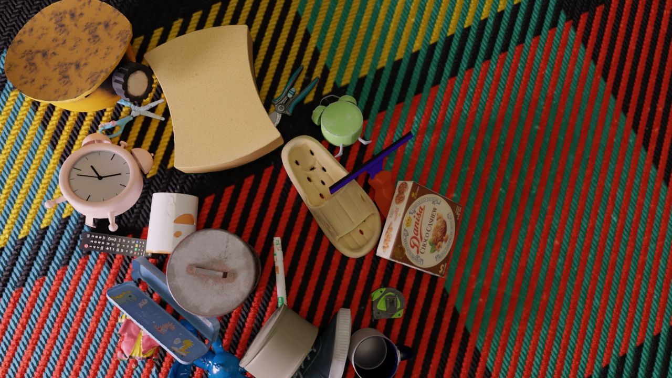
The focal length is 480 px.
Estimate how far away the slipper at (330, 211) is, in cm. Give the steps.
Edge pixels: (292, 139), (372, 249)
Real size across the view ≈ 25.5 cm
Size in pixels = √((372 − 292)² + (249 − 139)²) = 136 px
Distance from the camera = focal length × real size ÷ size in pixels = 480 × 25.5 ÷ 136 = 90.0 cm
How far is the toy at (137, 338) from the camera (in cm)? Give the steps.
Edge pixels: (124, 313), (124, 360)
Real size across the view ≈ 8.3 cm
Size in pixels = 360 − 313 = 47 px
Distance from the camera = focal length × real size ÷ size in pixels = 480 × 8.3 ÷ 47 = 84.8 cm
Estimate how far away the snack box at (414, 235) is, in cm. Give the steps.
Edge pixels: (431, 190), (407, 266)
Real size across the view ≈ 14.6 cm
Size in pixels = √((431 − 407)² + (266 − 190)²) = 80 px
Distance from the camera = focal length × real size ÷ size in pixels = 480 × 14.6 ÷ 80 = 87.6 cm
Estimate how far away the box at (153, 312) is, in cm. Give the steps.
Edge pixels: (123, 282), (206, 353)
Real size across the view ≈ 18.4 cm
Size in pixels = √((206 − 123)² + (353 − 282)²) = 109 px
Distance from the camera = focal length × real size ÷ size in pixels = 480 × 18.4 ÷ 109 = 81.0 cm
